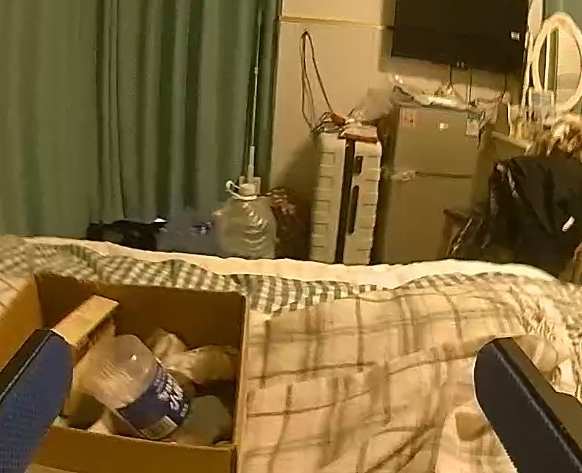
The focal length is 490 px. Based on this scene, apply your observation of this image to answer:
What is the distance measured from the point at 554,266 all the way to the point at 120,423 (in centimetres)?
139.2

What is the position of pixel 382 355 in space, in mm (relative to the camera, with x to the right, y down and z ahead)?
(91, 119, 470)

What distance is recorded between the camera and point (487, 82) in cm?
229.1

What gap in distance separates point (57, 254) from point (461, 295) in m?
0.576

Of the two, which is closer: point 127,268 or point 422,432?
point 422,432

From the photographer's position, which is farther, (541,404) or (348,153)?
(348,153)

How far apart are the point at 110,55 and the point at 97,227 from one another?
89.1cm

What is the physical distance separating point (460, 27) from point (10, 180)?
214.9 centimetres

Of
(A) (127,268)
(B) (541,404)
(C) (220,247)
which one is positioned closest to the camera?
(B) (541,404)

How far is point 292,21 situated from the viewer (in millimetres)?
2233

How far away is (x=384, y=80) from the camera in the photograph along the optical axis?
2.305 meters

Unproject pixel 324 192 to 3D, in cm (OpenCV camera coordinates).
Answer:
(14.4, -18.8, 207.8)

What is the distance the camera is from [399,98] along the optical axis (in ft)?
6.906

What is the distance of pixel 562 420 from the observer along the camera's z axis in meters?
0.078

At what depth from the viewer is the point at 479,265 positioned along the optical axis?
0.920 metres

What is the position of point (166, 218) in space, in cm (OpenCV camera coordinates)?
(-66.7, -9.2, 254.3)

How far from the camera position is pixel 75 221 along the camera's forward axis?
2.202m

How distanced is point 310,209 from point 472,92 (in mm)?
1045

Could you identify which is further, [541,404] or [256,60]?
[256,60]

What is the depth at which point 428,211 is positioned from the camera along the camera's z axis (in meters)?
2.131

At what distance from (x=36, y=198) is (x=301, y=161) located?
4.285 ft

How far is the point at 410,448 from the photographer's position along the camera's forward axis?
13.43 inches

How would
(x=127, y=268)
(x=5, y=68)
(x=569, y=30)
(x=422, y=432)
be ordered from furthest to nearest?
(x=569, y=30) → (x=5, y=68) → (x=127, y=268) → (x=422, y=432)
